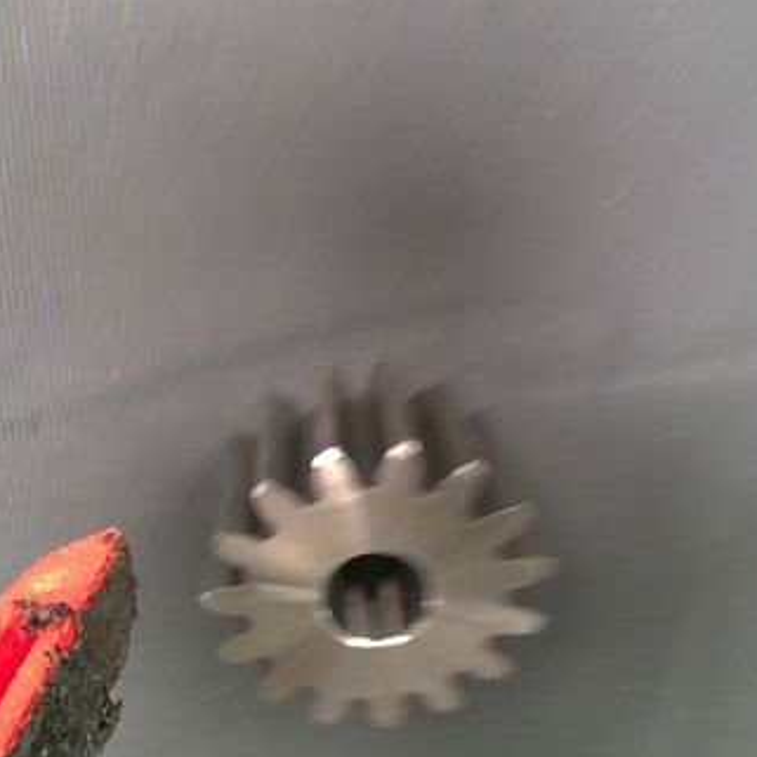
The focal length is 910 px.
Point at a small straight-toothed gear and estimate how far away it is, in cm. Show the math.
Position in the image: (373, 564)
Endpoints: (350, 708), (423, 391)
Size in the image = sqrt((423 - 350)**2 + (708 - 391)**2) = 325 px
Real size ~ 5.3 cm
Distance = focal length * real size / size in the image = 910 * 5.3 / 325 = 14.8 cm
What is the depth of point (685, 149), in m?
0.15
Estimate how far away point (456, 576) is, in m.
0.14
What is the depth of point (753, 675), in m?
0.19
